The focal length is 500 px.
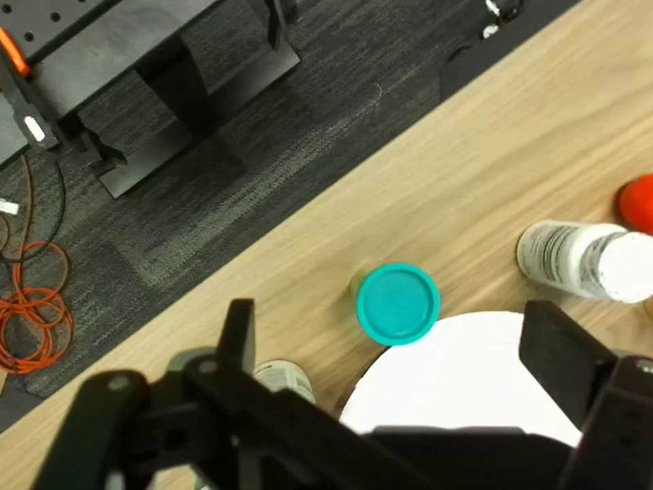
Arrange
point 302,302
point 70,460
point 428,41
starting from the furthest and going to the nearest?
1. point 428,41
2. point 302,302
3. point 70,460

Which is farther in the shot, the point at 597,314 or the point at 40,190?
the point at 40,190

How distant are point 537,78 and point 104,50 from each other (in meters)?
0.330

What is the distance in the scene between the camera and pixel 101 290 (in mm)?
1358

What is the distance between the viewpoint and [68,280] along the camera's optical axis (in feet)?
4.396

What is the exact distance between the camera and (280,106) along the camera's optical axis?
1381 mm

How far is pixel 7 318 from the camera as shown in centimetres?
132.2

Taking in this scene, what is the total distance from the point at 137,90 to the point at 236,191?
376 mm

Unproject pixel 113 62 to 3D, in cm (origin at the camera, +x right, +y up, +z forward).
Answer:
(-17.3, 14.8, 39.6)

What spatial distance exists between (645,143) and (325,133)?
1087mm

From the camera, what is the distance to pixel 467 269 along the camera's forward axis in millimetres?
361

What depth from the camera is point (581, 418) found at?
0.132 meters

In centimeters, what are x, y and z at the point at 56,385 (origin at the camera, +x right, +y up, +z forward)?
(-76.8, -39.9, 137.0)

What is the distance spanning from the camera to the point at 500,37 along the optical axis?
115.2 centimetres

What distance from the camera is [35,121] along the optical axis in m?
0.351

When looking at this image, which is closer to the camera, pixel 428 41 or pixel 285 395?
pixel 285 395

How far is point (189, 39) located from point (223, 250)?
57.8cm

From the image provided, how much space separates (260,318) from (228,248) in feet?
3.558

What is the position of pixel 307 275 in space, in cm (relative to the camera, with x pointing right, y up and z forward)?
(-1.3, -2.1, 34.5)

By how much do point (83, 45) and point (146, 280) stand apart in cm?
106.4

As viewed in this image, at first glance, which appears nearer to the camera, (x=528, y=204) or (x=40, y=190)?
(x=528, y=204)

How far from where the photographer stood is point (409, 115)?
143.4 centimetres

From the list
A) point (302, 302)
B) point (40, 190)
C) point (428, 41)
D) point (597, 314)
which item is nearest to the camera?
point (302, 302)
